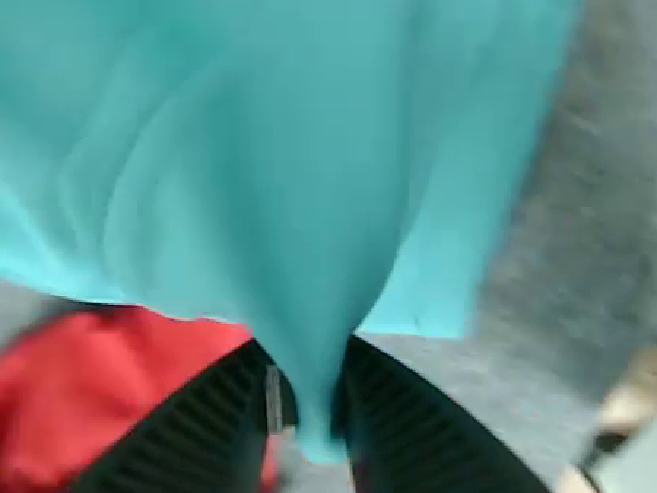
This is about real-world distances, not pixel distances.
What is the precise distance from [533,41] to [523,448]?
0.142 m

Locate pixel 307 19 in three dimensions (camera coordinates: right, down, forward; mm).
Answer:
(-5, -54, 157)

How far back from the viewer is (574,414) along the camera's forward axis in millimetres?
229

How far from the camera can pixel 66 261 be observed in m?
0.174

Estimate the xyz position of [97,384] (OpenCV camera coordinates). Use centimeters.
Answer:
(-6.6, 3.9, 19.1)

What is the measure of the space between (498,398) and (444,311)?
0.171ft

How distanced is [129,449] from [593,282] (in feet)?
0.523

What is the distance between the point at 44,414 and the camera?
0.189 metres

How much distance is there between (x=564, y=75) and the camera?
0.179 meters

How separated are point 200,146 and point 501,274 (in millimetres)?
102

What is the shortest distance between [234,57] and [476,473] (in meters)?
0.114

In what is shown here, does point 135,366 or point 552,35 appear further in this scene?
point 135,366

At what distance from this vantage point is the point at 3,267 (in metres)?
0.178

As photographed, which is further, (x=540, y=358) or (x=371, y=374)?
(x=540, y=358)

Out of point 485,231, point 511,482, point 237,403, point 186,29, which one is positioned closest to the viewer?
point 511,482

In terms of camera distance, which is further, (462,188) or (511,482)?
(462,188)

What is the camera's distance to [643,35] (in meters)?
0.175

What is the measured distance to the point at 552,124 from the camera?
7.26 inches

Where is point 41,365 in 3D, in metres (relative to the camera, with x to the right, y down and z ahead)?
(-0.081, 0.034, 0.190)

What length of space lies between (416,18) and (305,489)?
16.7 centimetres

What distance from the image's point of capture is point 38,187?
171mm

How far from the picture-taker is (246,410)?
0.106 metres

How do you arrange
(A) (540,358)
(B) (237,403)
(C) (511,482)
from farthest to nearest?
(A) (540,358) → (B) (237,403) → (C) (511,482)
